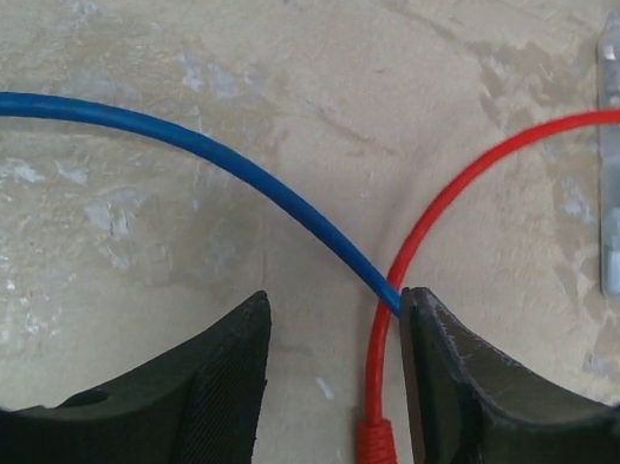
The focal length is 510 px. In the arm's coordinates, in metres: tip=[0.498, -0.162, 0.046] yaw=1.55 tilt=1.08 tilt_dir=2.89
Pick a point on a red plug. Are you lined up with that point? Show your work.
Red plug: pixel (374, 451)
Spot straight below the gripper: (312, 298)
Offset right in the picture ~ 0.021 m
Offset up in the picture ~ -0.051 m
Picture right, in the arm's axes = (cos(yaw), sin(yaw)) = (cos(1.55), sin(1.55)) = (0.021, 1.000)
Picture up, in the arm's axes = (-sin(yaw), cos(yaw)) = (-1.000, 0.021)
Move = offset right * picture right + offset up * picture up = 0.021 * (0.021, 1.000) + (-0.051) * (-1.000, 0.021) = (0.051, 0.020) m
Goal = tip + move = (0.498, -0.162) + (0.051, 0.020) = (0.549, -0.142) m
Length of the move = sqrt(0.051**2 + 0.020**2) = 0.055 m
Lined up (within 0.02 m)? 0.055 >= 0.02, so no
